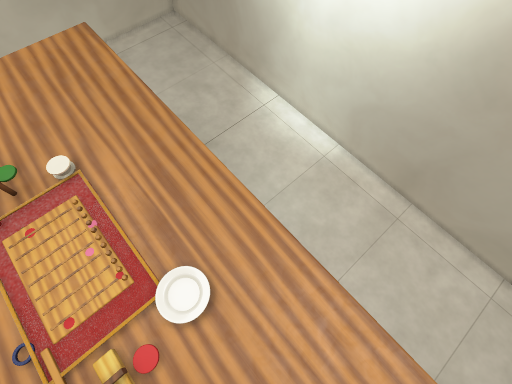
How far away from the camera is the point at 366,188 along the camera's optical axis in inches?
68.81

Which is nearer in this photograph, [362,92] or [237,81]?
[362,92]

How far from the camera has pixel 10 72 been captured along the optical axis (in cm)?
106.7

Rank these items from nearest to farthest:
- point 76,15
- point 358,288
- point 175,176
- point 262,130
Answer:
point 175,176
point 358,288
point 262,130
point 76,15

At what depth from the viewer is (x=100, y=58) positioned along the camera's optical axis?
1110 millimetres

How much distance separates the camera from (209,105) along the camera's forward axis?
6.675 ft

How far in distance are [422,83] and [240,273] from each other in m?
1.145

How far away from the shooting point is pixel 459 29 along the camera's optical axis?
0.994 metres

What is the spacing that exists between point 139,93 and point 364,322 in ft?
3.452

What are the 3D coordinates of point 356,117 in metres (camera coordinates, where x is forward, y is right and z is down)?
(1.626, 0.595, -0.441)

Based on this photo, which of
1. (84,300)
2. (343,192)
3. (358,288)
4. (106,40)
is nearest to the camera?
(84,300)

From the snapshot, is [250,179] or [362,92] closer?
[362,92]

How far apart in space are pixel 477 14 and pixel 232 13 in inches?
58.99

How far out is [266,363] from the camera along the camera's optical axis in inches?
25.73

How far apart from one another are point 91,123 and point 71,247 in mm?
448

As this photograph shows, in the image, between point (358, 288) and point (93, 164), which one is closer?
point (93, 164)

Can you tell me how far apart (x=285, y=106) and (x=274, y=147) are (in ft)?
1.253

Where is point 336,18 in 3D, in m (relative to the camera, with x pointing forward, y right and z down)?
(1.339, 0.393, -0.846)

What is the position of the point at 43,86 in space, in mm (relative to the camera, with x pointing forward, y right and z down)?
(1037, -802, -398)

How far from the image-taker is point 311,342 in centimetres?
67.5

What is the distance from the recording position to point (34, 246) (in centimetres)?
75.8

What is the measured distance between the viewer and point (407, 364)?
2.156 feet

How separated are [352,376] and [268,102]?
5.896 feet
